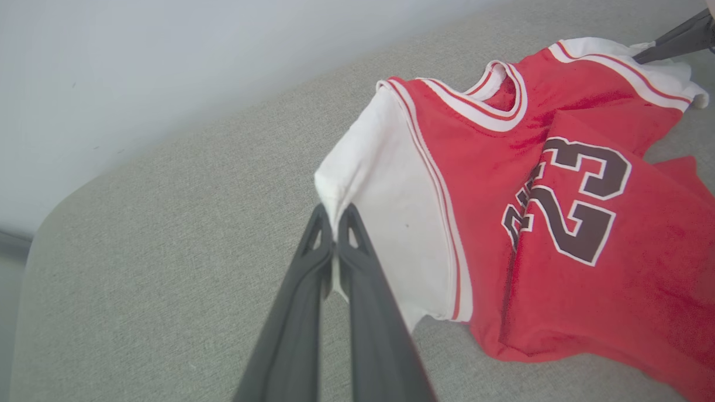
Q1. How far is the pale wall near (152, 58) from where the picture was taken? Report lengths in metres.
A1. 0.398m

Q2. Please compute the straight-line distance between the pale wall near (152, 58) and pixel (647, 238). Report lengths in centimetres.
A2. 60.1cm

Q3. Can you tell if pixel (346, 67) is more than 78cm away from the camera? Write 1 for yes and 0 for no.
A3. 0

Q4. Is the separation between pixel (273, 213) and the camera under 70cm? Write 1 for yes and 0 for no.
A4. 1

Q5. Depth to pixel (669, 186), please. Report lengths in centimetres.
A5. 20.9cm

